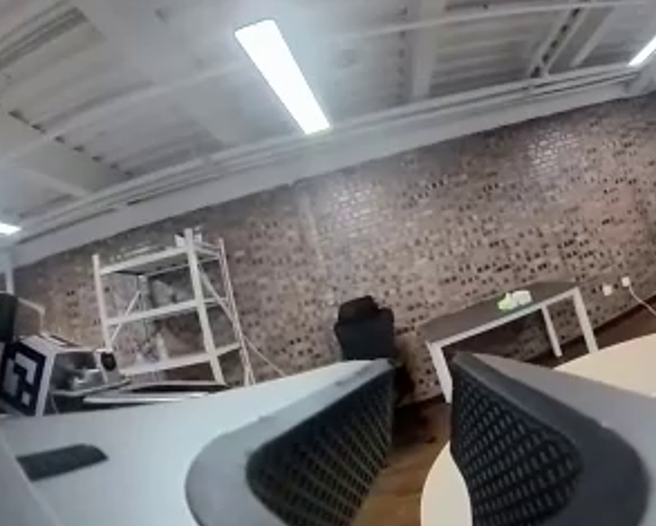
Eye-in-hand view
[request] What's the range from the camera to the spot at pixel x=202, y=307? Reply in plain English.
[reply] The distance between the camera and the spot at pixel x=202, y=307 comes out to 2.57 m.
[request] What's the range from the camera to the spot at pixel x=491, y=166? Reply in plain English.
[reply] The distance between the camera and the spot at pixel x=491, y=166 comes out to 2.78 m.
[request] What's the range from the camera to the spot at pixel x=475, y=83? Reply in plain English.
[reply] The distance between the camera and the spot at pixel x=475, y=83 comes out to 2.88 m.
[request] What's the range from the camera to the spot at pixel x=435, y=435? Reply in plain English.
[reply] The distance between the camera and the spot at pixel x=435, y=435 comes out to 2.37 m.
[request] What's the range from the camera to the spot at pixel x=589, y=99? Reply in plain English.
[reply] The distance between the camera and the spot at pixel x=589, y=99 comes out to 2.59 m.
